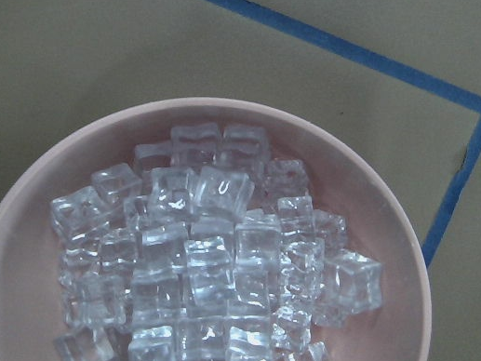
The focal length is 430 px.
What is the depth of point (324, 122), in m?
0.28
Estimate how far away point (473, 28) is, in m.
0.27
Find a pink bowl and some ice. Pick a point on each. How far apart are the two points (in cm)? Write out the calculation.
Pink bowl: at (14, 321), depth ≈ 21.3 cm
Ice: at (83, 349), depth ≈ 23.9 cm
Difference across the image ≈ 3.7 cm
Depth difference = 23.9 - 21.3 = 2.6 cm
Straight-line distance = √(difference across the image² + depth difference²) = √(3.7² + 2.6²) = 4.5 cm
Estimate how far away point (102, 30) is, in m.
0.27
